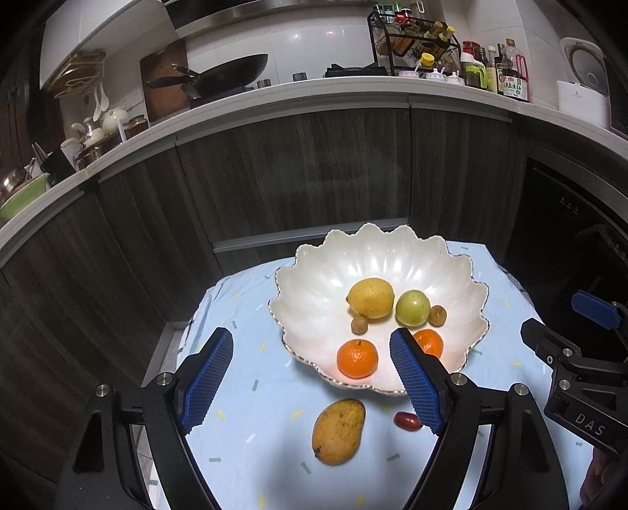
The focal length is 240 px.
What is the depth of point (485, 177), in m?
0.544
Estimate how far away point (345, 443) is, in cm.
18.0
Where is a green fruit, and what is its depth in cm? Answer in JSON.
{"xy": [413, 305], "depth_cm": 28.6}
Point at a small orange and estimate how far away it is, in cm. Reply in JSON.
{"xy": [356, 358], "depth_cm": 24.3}
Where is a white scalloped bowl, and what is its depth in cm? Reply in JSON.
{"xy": [313, 312], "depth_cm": 34.4}
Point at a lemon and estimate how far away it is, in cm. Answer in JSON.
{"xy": [371, 296], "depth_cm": 29.9}
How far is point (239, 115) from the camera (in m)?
0.467
